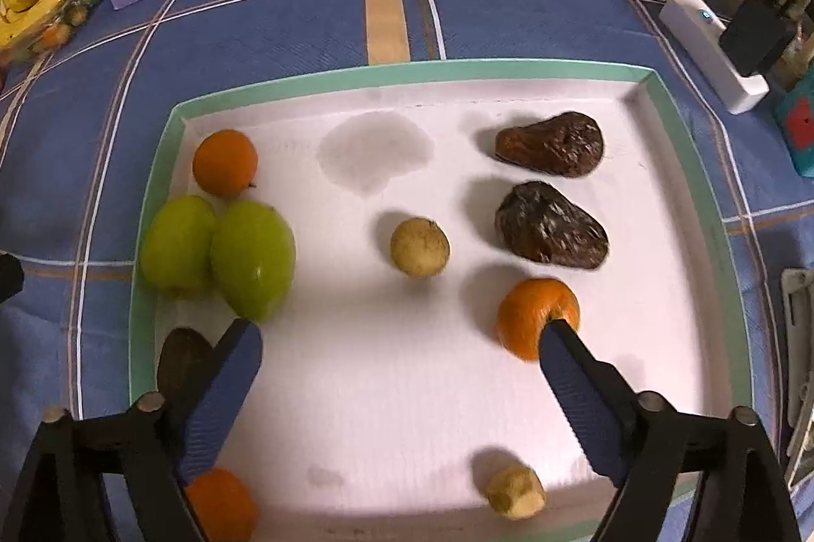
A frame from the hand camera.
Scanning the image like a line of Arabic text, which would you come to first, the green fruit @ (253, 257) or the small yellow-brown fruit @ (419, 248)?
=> The small yellow-brown fruit.
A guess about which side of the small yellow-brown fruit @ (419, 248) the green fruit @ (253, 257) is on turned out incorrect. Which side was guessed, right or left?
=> Right.
